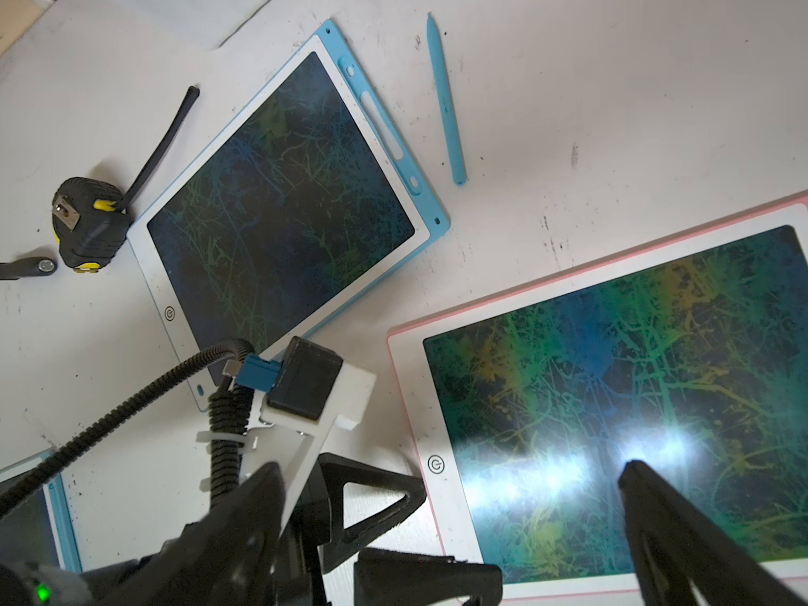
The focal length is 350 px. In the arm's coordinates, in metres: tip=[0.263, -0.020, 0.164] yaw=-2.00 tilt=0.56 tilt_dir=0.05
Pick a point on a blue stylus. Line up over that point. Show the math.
Blue stylus: at (448, 119)
Spot straight below the gripper: (506, 373)
Error right in the image ≈ -0.040 m
Error up in the image ≈ 0.164 m
Image right, in the arm's axes = (cos(yaw), sin(yaw)) = (cos(-2.00), sin(-2.00)) = (-0.416, -0.909)
Image up, in the arm's axes = (-sin(yaw), cos(yaw)) = (0.909, -0.416)
Move = error right × image right + error up × image up = -0.040 × (-0.416, -0.909) + 0.164 × (0.909, -0.416) = (0.166, -0.032) m
New position = tip + move = (0.263, -0.020) + (0.166, -0.032) = (0.429, -0.052) m
Length of the move = √(0.166² + (-0.032)²) = 0.169 m
Lined up to begin with (within 0.02 m)? 0.169 ≥ 0.02, so no
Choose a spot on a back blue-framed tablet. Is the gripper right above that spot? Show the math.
Back blue-framed tablet: at (297, 211)
Spot straight below the gripper: (506, 373)
Error right in the image ≈ -0.168 m
Error up in the image ≈ 0.112 m
Image right, in the arm's axes = (cos(yaw), sin(yaw)) = (cos(-2.00), sin(-2.00)) = (-0.416, -0.909)
Image up, in the arm's axes = (-sin(yaw), cos(yaw)) = (0.909, -0.416)
Move = error right × image right + error up × image up = -0.168 × (-0.416, -0.909) + 0.112 × (0.909, -0.416) = (0.172, 0.106) m
New position = tip + move = (0.263, -0.020) + (0.172, 0.106) = (0.435, 0.086) m
Length of the move = √(0.172² + 0.106²) = 0.202 m
Lined up (within 0.02 m)? 0.202 ≥ 0.02, so no
